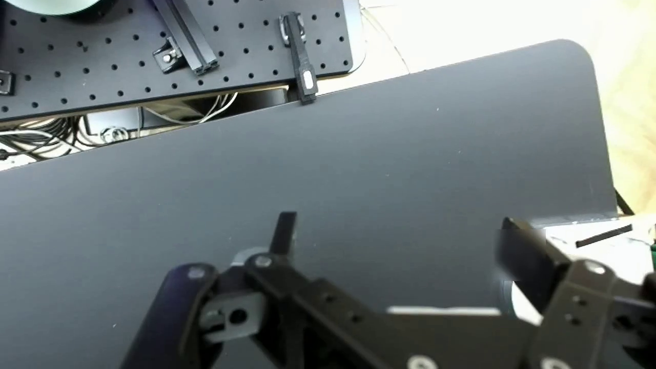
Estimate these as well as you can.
**Question:** what is distance between the point at x=242, y=304 and the perforated board located at x=128, y=61
[centimeters] Just the number.
**Answer:** 42.5

**Question:** what is distance between the point at x=250, y=242 and the point at x=20, y=268
[centimeters] Just the number.
**Answer:** 26.3

**Question:** what is distance between the point at x=384, y=286 and the point at x=141, y=90
[centimeters] Just the number.
**Answer:** 39.8

**Question:** what is distance between the point at x=39, y=79 and the point at x=217, y=306
[centimeters] Just the number.
**Answer:** 45.6

**Question:** is the camera less than 80 centimeters away from the point at x=141, y=90
Yes or no?
**Answer:** Yes

**Question:** Who's farther from the camera here, the point at x=217, y=306 or the perforated board located at x=128, y=61?
**Answer:** perforated board located at x=128, y=61

**Question:** the point at x=250, y=242 or the point at x=242, y=304 nearer to camera
**Answer:** point at x=242, y=304

**Question:** How far off is the point at x=20, y=268 from whoever took this picture (centimeters)? Just the number.
**Answer:** 43.7

